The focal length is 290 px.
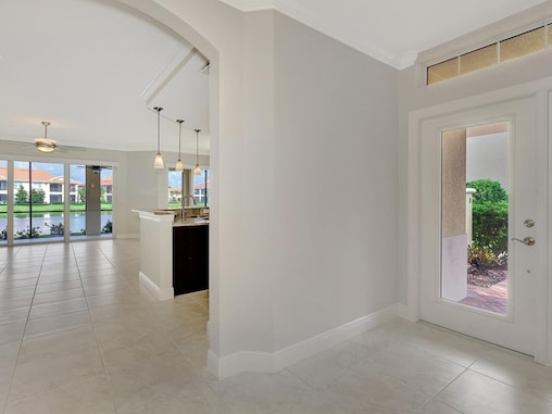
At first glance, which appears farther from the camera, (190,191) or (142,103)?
(190,191)

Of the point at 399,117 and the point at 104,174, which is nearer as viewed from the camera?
the point at 399,117

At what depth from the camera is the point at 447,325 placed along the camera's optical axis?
9.63 feet

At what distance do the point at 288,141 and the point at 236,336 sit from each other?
1.56 metres

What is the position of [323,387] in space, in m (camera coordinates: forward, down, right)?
(2.10, 1.26, 0.34)

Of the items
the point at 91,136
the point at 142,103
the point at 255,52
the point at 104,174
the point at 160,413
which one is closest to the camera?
the point at 160,413

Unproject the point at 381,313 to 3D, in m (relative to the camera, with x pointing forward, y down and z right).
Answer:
(3.11, 1.12, 1.13)

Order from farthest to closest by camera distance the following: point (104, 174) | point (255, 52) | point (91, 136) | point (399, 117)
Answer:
point (104, 174)
point (91, 136)
point (399, 117)
point (255, 52)

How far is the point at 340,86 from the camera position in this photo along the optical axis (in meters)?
2.67

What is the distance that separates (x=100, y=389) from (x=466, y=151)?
3615 millimetres

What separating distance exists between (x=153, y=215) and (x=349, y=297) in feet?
9.20

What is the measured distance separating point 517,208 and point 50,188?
425 inches

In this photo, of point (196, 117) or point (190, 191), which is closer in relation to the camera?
point (196, 117)

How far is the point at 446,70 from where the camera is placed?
9.57 feet

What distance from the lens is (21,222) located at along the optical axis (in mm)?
8617

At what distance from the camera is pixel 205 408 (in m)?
1.92

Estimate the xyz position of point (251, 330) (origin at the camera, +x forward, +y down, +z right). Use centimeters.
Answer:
(233, 96, -18)

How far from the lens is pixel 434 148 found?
2.98 metres

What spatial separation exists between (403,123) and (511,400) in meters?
2.55

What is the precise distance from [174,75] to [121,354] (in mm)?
2923

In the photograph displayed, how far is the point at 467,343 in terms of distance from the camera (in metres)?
2.65

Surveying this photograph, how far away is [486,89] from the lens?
8.38 feet

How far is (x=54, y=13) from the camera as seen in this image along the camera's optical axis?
99.8 inches
